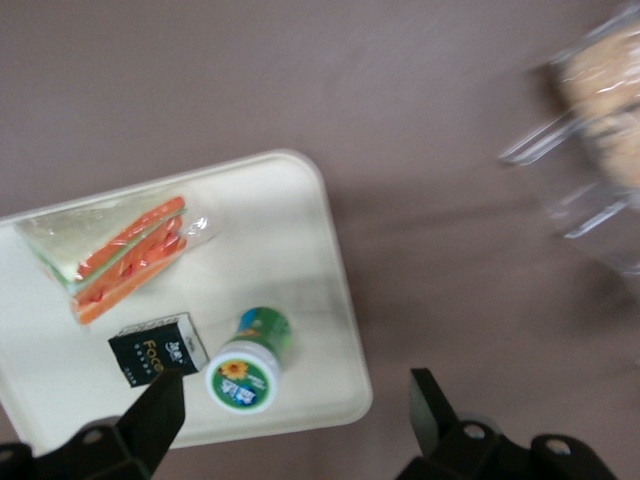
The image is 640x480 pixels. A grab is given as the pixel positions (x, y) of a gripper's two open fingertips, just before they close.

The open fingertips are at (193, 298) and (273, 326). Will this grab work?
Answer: No

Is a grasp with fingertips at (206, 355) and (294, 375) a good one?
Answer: Yes

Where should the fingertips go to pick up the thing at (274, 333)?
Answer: [[207, 342], [293, 379]]

